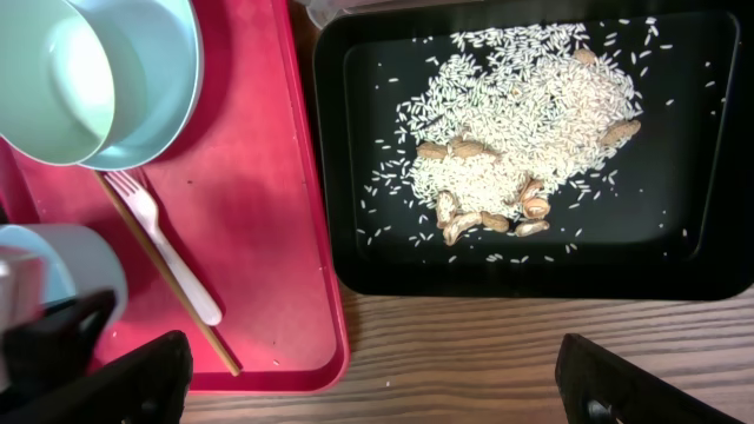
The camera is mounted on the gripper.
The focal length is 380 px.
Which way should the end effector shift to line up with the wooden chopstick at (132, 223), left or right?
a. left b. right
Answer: a
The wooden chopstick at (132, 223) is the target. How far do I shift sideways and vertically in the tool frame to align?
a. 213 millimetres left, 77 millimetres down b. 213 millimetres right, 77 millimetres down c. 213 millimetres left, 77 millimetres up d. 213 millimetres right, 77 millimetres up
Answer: a
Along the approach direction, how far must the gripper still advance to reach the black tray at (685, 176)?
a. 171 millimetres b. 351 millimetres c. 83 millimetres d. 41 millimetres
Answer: a
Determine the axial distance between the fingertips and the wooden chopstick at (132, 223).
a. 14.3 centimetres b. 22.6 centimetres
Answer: b
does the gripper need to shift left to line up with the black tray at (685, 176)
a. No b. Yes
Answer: a
